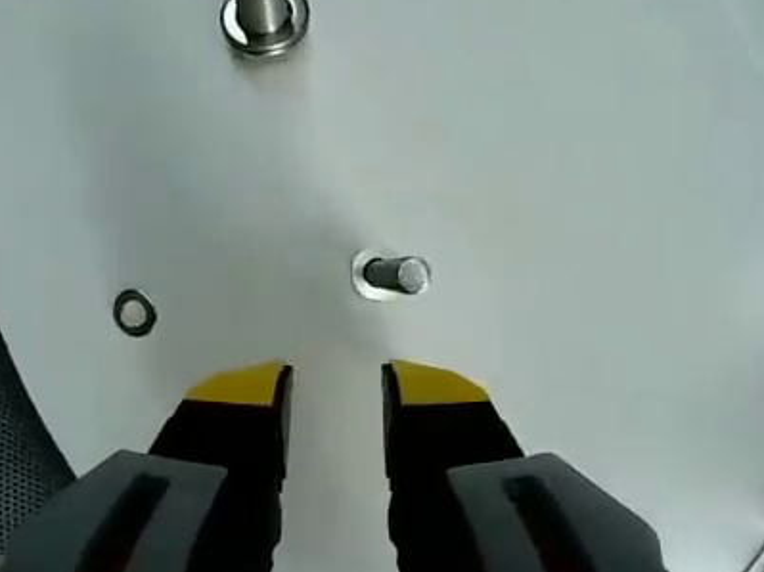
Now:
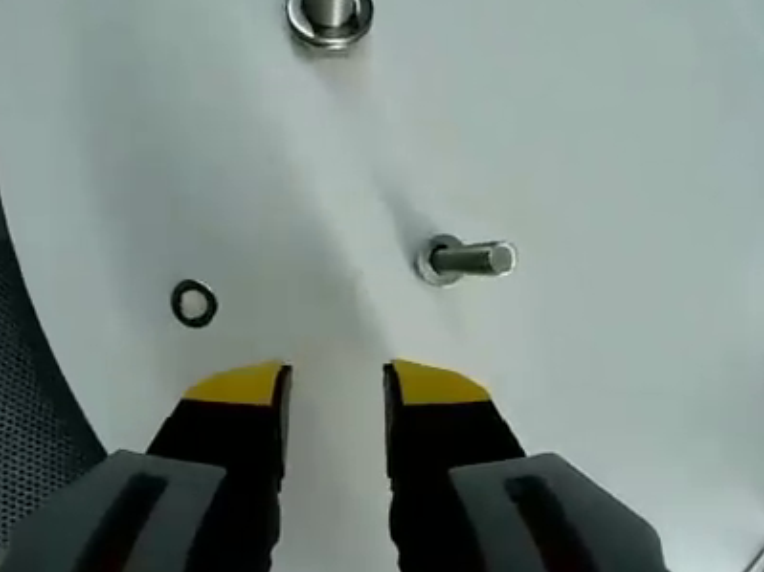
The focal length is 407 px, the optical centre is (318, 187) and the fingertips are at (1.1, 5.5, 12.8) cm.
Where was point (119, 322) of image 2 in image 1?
[69, 330]
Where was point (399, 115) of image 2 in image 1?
[338, 122]
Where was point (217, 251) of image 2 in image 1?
[159, 259]
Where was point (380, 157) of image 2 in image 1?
[318, 166]
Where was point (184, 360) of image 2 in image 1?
[128, 368]
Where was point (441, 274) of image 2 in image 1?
[377, 288]
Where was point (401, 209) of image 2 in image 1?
[338, 221]
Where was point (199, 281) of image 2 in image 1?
[139, 290]
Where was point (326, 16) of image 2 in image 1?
[258, 23]
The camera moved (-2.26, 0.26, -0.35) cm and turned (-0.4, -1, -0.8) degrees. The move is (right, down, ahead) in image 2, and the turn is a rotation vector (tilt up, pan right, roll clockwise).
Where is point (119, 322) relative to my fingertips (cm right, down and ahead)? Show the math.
Same point in image 1: (69, 330)
Lens distortion: too large to triangulate
Depth by eye: about 15.0 cm
Right of the camera: about -8.4 cm
Down from the camera: about 5.7 cm
From the fingertips = (right, down, depth) - fingertips = (-8.4, 5.7, 15.0) - (1.1, 5.5, 12.8) = (-9.5, 0.2, 2.2) cm
Would closing now pinch that exact spot? no
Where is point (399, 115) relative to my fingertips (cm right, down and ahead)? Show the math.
Same point in image 1: (338, 122)
Lens distortion: small
Without the rotation = (338, 122) rotated by (0.4, 1, 0.8) degrees = (346, 119)
Parallax in x = 346 - 399 = -53 px
Pixels from centre = 346 - 318 = 28 px
Depth = (focal length * move right - pixels from centre * move ahead) / parallax = (407 * (-2.26) - 28 * (-0.35)) / (-53) = (-919.82 - (-9.8)) / (-53) = -910.02 / (-53) = 17.2 cm
Right of the camera = (x - centre x) * depth / focal length = (399 - 318) * 17.2 / 407 = 3.4 cm
Down from the camera = (y - centre y) * depth / focal length = (115 - 187) * 17.2 / 407 = -3.0 cm
From the fingertips = (right, down, depth) - fingertips = (3.4, -3.0, 17.2) - (1.1, 5.5, 12.8) = (2.3, -8.5, 4.4) cm
Would closing now pinch that exact spot? no
